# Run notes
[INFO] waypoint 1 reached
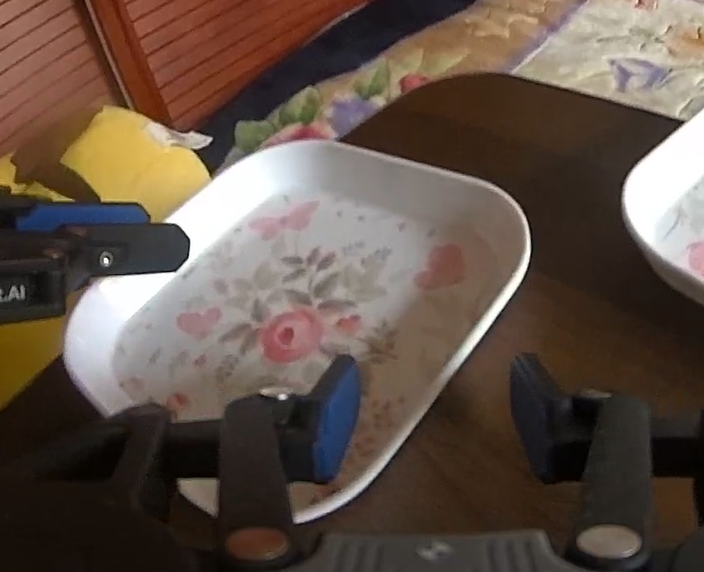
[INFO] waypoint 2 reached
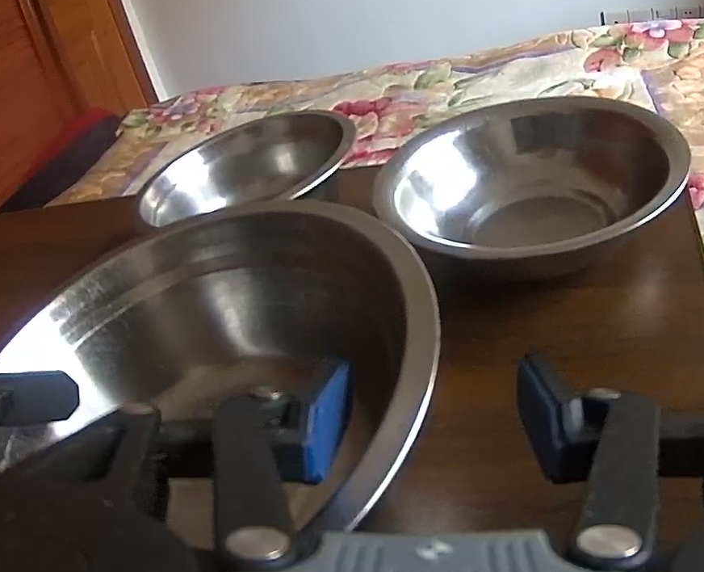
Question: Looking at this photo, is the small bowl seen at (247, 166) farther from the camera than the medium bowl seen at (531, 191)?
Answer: Yes

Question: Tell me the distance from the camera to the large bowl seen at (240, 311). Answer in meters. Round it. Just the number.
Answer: 0.21

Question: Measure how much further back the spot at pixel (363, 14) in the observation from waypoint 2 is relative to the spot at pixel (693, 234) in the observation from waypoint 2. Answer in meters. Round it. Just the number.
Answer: 1.70

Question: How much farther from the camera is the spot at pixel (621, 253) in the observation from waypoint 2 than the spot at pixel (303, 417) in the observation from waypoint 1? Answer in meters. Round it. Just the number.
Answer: 0.13

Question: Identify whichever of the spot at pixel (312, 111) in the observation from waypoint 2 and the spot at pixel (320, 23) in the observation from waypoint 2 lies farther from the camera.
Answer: spot at pixel (320, 23) in the observation from waypoint 2

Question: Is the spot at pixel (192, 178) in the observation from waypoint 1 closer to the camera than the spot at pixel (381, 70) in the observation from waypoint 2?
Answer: Yes

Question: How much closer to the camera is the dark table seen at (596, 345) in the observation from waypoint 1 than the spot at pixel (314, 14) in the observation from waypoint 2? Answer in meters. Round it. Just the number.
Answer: 1.79

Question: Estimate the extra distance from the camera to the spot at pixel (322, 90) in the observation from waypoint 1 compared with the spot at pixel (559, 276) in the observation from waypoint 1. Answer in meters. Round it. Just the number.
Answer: 0.51

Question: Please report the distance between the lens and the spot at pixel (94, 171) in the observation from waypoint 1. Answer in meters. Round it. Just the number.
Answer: 0.50

